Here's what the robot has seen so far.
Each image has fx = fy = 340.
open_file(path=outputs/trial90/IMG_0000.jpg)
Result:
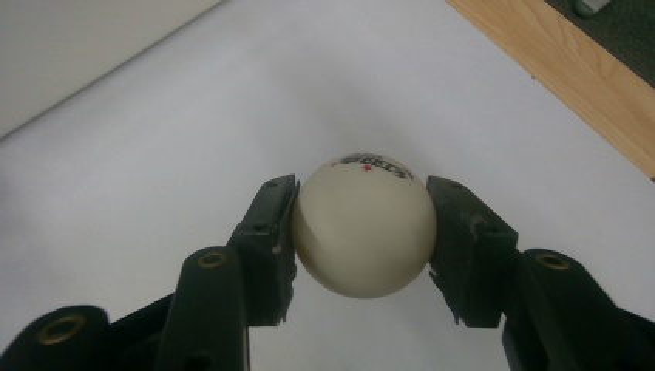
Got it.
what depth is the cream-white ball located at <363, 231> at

The cream-white ball located at <363, 231> appears at a camera distance of 73mm.

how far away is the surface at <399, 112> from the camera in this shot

The surface at <399, 112> sits 263mm from the camera.

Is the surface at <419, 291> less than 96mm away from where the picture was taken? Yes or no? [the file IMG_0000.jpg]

no

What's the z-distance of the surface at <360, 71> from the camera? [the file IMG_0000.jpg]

The distance from the camera to the surface at <360, 71> is 271mm.

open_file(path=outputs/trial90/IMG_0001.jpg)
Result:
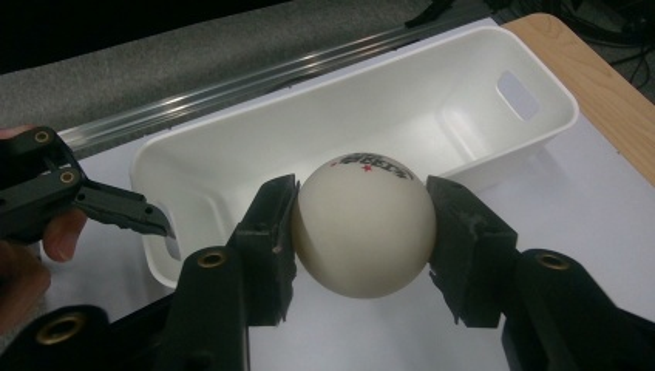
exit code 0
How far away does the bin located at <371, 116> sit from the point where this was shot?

The distance between the lens and the bin located at <371, 116> is 287mm.

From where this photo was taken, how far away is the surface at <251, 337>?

The camera sees the surface at <251, 337> at a depth of 247mm.

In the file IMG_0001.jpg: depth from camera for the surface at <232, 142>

The surface at <232, 142> appears at a camera distance of 239mm.

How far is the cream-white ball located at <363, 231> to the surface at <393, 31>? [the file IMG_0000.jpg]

The segment joining the cream-white ball located at <363, 231> and the surface at <393, 31> has a length of 257mm.

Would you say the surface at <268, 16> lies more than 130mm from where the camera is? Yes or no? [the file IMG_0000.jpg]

yes

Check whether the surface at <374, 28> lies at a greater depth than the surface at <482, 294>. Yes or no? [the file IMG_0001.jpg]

yes

